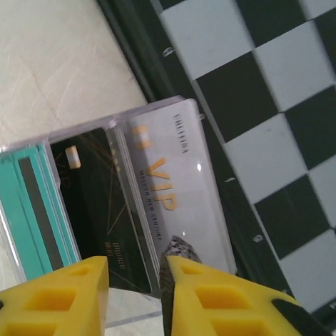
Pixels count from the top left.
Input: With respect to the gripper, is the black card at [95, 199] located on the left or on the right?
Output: Left, judging by the image.
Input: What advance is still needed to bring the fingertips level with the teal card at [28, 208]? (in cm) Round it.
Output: 5 cm ahead.
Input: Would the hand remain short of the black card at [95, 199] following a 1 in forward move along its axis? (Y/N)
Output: Y
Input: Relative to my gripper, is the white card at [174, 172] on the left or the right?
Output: Right, I think.
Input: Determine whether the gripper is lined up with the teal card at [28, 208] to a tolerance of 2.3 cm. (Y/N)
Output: N
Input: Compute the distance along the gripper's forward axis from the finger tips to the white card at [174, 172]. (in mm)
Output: It's 52 mm.
